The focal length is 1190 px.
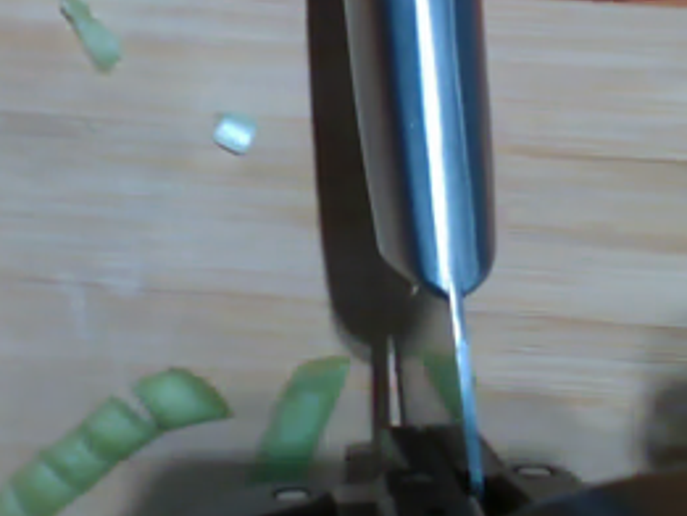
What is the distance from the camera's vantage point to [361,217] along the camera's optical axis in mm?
274

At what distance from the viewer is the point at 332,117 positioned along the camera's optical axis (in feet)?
0.895

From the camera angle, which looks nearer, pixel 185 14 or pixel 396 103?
pixel 396 103

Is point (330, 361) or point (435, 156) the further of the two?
point (330, 361)

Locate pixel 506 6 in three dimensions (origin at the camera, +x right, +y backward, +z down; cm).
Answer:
(3.8, -27.8, -5.8)

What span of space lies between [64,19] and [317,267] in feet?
0.266

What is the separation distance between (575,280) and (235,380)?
81 millimetres

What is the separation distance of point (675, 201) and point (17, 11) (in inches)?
6.19

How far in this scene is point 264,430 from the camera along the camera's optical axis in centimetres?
27.0

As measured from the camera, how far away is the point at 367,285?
0.898 ft

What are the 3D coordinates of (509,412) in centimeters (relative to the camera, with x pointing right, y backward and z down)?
(3.7, -27.7, 3.5)

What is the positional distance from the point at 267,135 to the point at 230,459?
7.4 centimetres

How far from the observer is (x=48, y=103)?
0.869 ft

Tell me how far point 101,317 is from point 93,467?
3.3 centimetres

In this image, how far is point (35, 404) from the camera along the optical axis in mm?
264

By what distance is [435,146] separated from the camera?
0.584 feet

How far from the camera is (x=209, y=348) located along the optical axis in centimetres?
26.9

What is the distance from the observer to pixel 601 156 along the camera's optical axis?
0.920ft

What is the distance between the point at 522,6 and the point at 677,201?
0.057 meters

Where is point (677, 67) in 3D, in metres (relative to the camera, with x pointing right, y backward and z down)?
(0.077, -0.283, -0.044)
